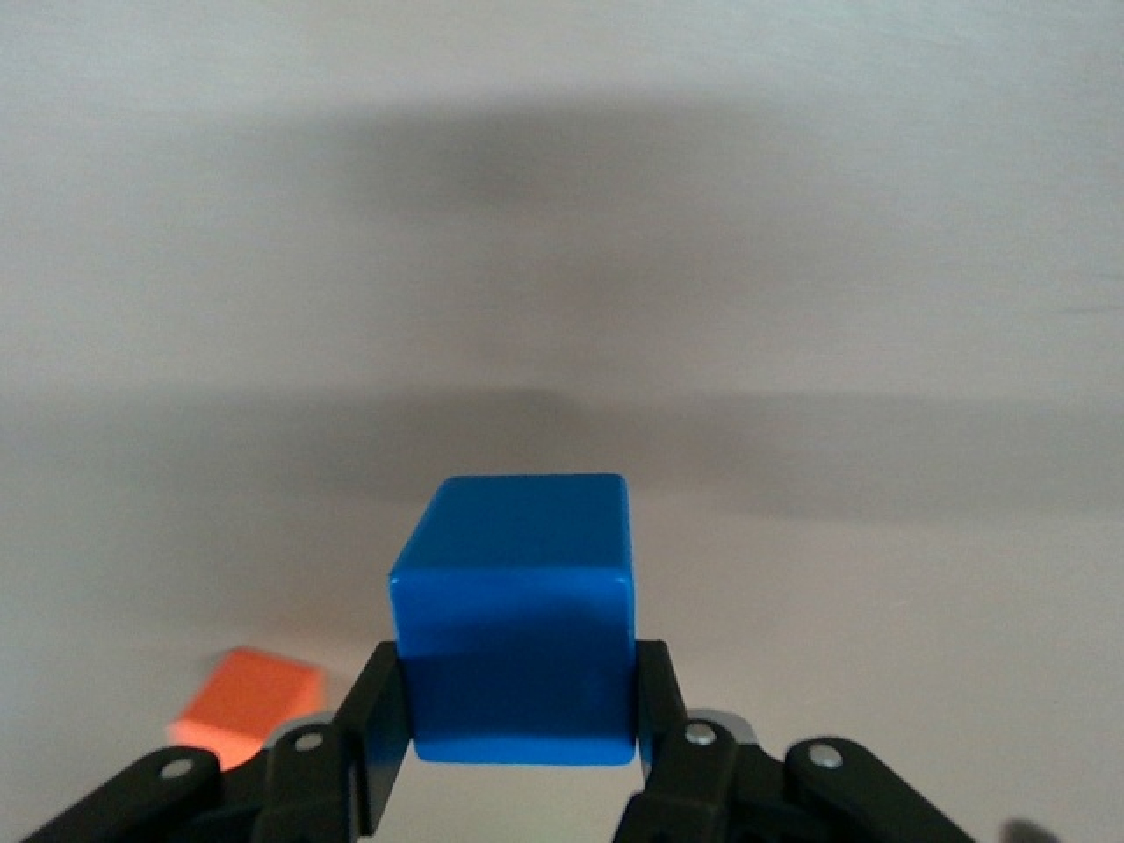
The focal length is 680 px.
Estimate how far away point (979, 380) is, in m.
0.228
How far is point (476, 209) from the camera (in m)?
0.232
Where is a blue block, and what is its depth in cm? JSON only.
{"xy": [513, 571], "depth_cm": 13.4}
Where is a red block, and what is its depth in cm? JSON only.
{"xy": [255, 692], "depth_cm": 33.8}
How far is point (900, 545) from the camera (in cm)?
26.1
